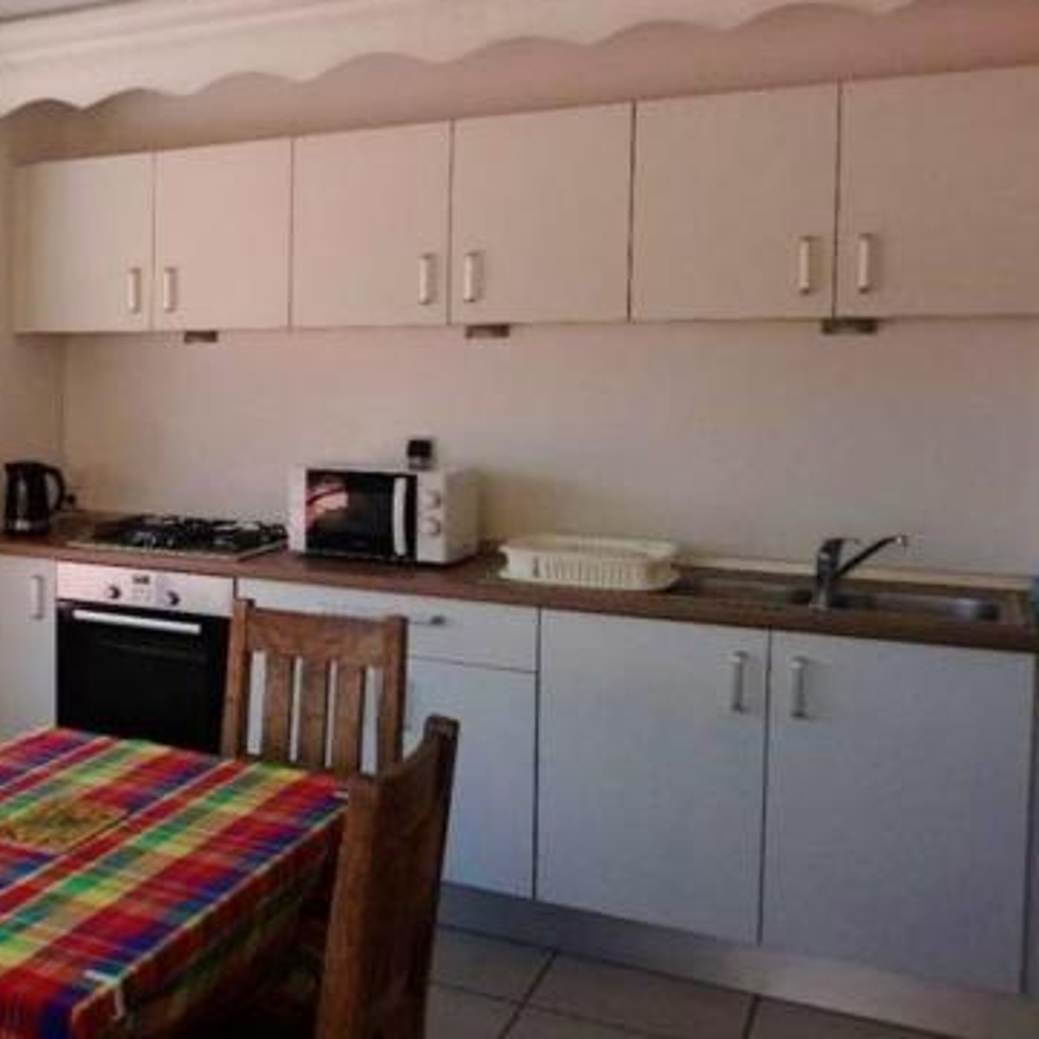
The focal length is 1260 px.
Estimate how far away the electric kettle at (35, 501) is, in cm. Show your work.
Opposite edges: (33, 460), (33, 534)
Actual span ≈ 21.7 cm
Apparent span = 534 - 460 = 74 px
Distance from the camera = focal length · actual span / apparent span = 1260 · 21.7 / 74 = 369.5 cm
